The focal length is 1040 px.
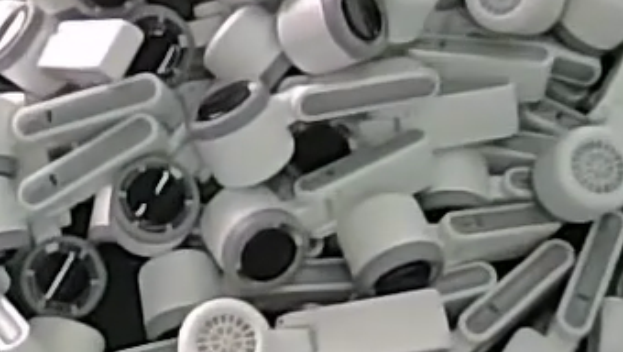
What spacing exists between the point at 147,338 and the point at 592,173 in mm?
315

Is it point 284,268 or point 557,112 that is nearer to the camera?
point 284,268

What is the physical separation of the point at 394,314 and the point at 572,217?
14.8 cm

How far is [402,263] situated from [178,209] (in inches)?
5.82

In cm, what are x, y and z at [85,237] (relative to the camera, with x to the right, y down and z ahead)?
(-16.2, 4.4, 74.0)

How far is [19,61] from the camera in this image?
76.7cm

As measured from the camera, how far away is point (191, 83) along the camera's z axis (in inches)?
29.86

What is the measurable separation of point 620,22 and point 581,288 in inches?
7.47

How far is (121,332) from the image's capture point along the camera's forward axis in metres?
0.717

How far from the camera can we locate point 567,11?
75.5cm

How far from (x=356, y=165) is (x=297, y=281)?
0.087 meters

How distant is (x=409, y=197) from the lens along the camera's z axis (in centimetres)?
70.5

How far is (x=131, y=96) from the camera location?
67.8 centimetres

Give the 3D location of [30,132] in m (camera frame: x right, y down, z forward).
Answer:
(-0.187, -0.028, 0.682)

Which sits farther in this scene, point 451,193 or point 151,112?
point 451,193

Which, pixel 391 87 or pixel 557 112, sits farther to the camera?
pixel 557 112

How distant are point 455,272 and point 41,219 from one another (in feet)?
0.948

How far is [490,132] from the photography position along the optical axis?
74.3 centimetres

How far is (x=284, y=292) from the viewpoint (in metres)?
0.708

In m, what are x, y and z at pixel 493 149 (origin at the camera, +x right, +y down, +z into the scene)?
(0.130, -0.020, 0.765)

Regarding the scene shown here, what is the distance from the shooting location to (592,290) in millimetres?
723
